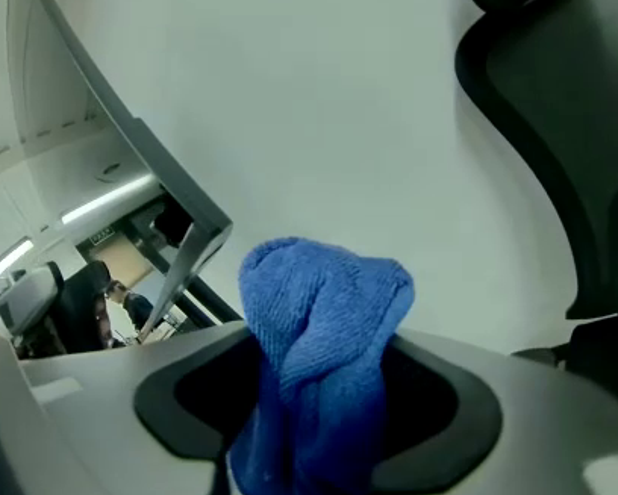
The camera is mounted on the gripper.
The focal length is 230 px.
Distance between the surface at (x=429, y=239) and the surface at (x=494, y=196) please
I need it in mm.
177
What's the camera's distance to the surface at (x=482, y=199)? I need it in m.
0.391
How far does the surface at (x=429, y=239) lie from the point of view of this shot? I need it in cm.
50.5
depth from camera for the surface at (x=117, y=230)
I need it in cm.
293.1
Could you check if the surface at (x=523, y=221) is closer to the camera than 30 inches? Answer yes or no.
yes
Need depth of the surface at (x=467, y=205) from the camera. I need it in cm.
41.4
